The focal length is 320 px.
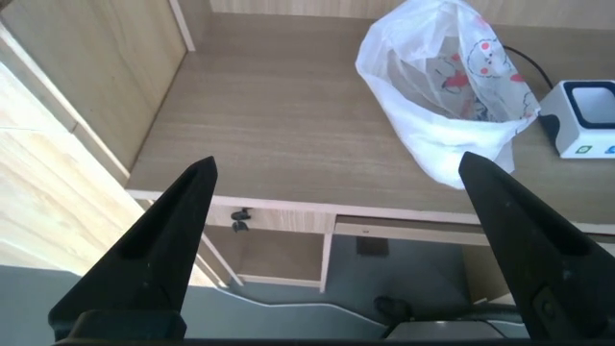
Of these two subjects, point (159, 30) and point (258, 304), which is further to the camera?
point (258, 304)

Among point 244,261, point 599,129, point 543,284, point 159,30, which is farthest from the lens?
point 244,261

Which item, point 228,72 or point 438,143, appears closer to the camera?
point 438,143

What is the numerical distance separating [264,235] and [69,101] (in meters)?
0.772

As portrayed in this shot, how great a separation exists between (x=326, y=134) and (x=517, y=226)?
44.6 centimetres

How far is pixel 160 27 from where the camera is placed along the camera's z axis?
544 millimetres

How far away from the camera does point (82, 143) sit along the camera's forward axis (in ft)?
1.329

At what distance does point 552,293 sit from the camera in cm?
8.0

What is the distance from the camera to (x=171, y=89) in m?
0.584

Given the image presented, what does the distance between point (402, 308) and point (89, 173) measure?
968mm

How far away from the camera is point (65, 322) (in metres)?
0.066

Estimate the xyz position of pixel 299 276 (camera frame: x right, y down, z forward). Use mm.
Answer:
(-21, 299, 1012)

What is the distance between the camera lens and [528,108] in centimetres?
47.0

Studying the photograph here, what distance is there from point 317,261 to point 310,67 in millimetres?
637

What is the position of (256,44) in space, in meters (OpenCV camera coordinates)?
(-0.103, -0.283, 0.659)

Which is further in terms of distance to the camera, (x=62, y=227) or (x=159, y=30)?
(x=62, y=227)

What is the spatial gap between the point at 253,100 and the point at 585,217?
1.780 feet

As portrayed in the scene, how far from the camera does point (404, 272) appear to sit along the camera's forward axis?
1.121 metres

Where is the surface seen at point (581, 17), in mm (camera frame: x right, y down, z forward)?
(587, -350, 677)

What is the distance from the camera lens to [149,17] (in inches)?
20.11

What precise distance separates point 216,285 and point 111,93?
73.8 cm

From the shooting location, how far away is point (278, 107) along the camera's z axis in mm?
562

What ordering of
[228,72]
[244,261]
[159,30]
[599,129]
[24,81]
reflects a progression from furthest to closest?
[244,261] → [228,72] → [159,30] → [599,129] → [24,81]
